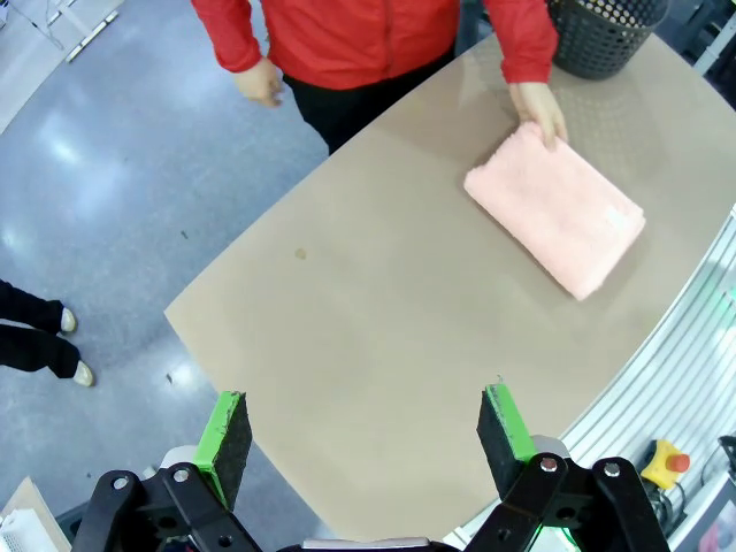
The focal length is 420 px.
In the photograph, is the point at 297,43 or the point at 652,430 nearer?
the point at 297,43

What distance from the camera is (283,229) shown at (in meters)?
0.691

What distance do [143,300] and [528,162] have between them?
5.412 feet

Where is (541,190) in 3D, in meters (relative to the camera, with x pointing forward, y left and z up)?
(0.592, -0.266, 0.141)

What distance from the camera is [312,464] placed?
612 millimetres

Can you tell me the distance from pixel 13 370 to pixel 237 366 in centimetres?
206.9

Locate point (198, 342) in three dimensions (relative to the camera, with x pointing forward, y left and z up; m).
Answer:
(0.671, 0.289, -0.102)

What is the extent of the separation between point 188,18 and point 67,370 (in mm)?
2047

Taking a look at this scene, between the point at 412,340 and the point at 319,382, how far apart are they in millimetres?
158

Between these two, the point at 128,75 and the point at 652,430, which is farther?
the point at 128,75

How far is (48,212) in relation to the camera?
1840 millimetres

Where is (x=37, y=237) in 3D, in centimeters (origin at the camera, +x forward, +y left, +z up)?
(181.9, 185.7, 25.3)

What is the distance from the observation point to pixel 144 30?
202.2 cm

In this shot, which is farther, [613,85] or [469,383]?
[613,85]

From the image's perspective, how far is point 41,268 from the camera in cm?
177.6

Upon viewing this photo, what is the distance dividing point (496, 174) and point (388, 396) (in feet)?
1.248

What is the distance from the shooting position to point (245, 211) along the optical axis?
65.72 inches

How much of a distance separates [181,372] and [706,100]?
6.406 ft

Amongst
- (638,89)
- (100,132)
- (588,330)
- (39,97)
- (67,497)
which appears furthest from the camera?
(39,97)

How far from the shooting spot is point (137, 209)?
174.9 centimetres

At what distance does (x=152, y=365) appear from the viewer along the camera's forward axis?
1.600 metres

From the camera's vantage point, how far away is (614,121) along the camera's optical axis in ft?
2.157

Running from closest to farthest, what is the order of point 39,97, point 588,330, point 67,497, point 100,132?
point 588,330
point 67,497
point 100,132
point 39,97
